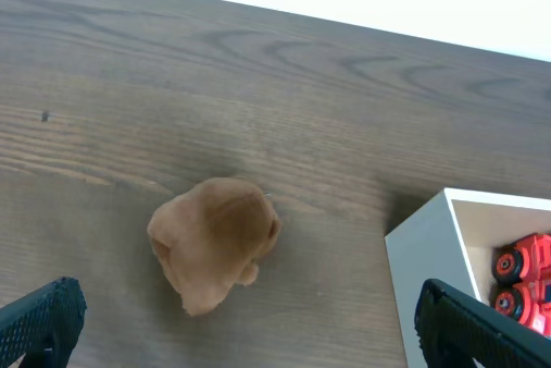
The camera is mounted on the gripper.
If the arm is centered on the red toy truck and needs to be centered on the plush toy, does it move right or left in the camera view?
left
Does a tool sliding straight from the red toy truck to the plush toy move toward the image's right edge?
no
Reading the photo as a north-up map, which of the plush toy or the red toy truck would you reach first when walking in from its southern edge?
the red toy truck
